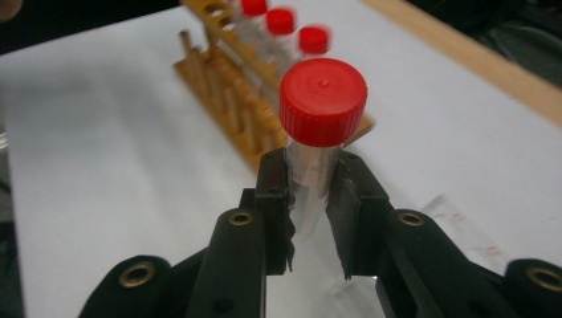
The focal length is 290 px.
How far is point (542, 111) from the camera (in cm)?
35.0
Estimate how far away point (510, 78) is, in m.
0.385
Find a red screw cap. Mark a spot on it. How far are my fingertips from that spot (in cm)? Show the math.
Where the fingertips would meet: pixel (303, 175), depth: about 11.2 cm
Red screw cap: pixel (280, 17), depth: about 18.6 cm
Forward = object depth - fingertip depth = 18.6 - 11.2 = 7.4 cm
Right of the fingertips: about -0.9 cm
Down from the fingertips: about -9.8 cm
Total distance = sqrt(forward^2 + right^2 + down^2) = sqrt(7.4^2 + (-0.9)^2 + (-9.8)^2) = 12.3 cm
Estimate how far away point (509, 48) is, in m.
1.448
